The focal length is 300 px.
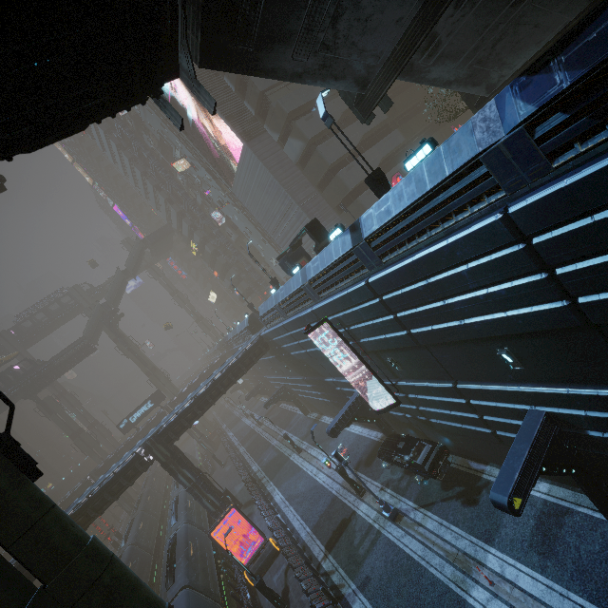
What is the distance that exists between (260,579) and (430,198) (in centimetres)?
2146

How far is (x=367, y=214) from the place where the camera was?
1154 centimetres

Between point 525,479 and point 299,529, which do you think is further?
point 299,529

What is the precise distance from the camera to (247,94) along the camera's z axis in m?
30.0

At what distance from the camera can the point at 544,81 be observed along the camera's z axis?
5.88 m

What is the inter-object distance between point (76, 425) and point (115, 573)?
207 feet

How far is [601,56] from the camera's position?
5090 millimetres

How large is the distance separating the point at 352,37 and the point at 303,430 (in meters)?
34.6

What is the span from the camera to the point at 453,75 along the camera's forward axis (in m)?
12.4

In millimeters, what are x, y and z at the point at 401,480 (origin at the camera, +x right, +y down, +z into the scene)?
(6146, 11123, 19188)

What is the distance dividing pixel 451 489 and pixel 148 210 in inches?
3301

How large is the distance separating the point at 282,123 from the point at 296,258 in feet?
51.5

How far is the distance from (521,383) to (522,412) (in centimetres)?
142

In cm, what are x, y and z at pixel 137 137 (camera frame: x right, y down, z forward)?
(-2655, -2655, 4841)

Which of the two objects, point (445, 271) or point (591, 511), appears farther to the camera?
point (591, 511)

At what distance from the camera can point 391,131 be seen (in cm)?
3438

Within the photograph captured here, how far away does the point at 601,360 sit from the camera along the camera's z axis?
8.16m

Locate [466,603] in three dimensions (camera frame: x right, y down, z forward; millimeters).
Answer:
(6398, 11770, 11938)

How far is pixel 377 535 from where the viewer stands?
17.2 m

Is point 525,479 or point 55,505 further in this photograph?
point 525,479

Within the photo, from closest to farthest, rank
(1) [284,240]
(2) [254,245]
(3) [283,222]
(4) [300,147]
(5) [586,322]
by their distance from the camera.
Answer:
1. (5) [586,322]
2. (4) [300,147]
3. (3) [283,222]
4. (1) [284,240]
5. (2) [254,245]

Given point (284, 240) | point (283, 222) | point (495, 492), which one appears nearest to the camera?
point (495, 492)

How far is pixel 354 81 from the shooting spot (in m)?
10.5
